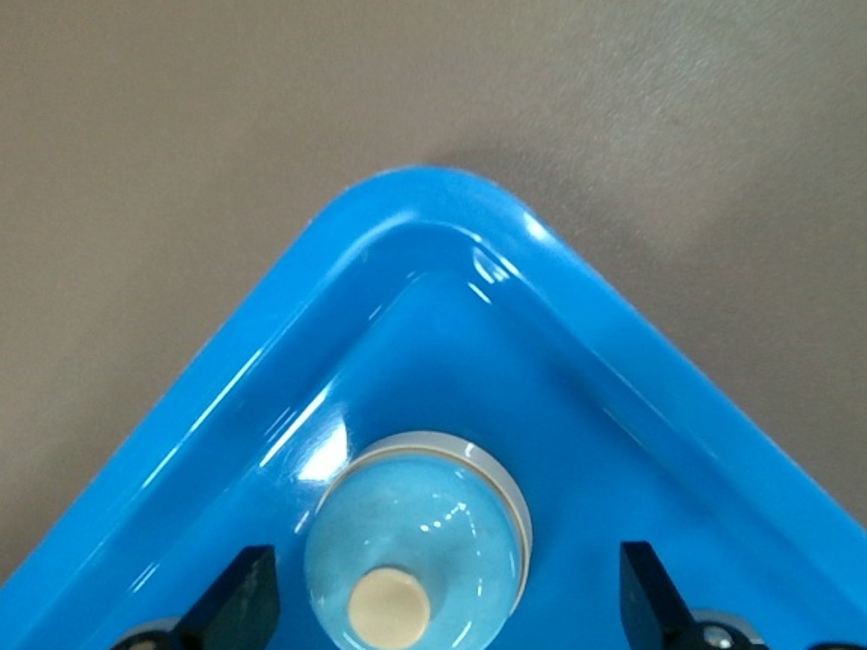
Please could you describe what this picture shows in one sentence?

A light blue round object with a cream knob and pale rim sits in a glossy blue tray on a brownish-grey surface, with two black gripper fingers at the bottom edge of the view.

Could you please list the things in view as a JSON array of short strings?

["blue tray", "light blue round object with a cream knob and pale rim", "black gripper fingers", "brownish-grey surface"]

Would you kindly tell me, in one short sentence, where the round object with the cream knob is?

The round object with the cream knob is in the blue tray.

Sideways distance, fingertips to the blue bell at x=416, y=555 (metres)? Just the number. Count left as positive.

0.006

